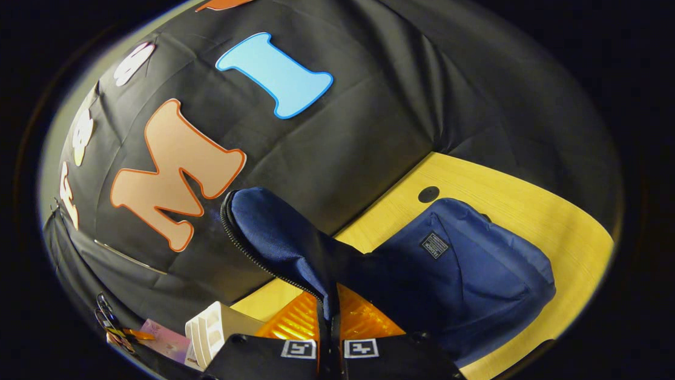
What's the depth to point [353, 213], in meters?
Depth: 0.526 meters.
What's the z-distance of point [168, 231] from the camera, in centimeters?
Estimated at 36.1 centimeters.
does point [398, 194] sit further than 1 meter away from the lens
no
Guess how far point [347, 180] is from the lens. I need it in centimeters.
It's about 48.2 centimeters away.
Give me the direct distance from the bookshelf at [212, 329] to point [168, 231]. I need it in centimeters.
~31.2 centimeters
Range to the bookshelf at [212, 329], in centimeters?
Around 26.3 centimeters.
